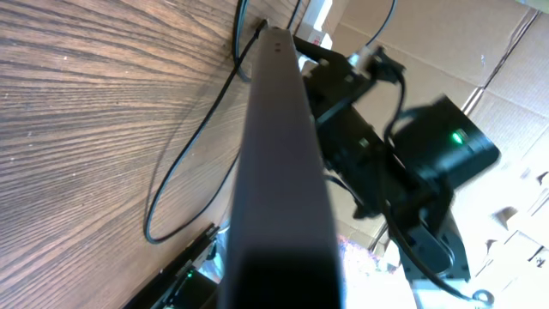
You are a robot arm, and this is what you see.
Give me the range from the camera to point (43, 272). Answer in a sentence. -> The distance from the camera to point (43, 272) is 0.193 m.
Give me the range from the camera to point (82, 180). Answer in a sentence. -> The distance from the camera to point (82, 180) is 0.183 m.
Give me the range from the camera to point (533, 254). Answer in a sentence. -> The distance from the camera to point (533, 254) is 0.840 m.
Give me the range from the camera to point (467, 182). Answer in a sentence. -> The distance from the camera to point (467, 182) is 0.246 m.
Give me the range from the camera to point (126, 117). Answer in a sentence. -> The distance from the camera to point (126, 117) is 0.192 m.
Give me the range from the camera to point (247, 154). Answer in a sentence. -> The distance from the camera to point (247, 154) is 0.065 m.
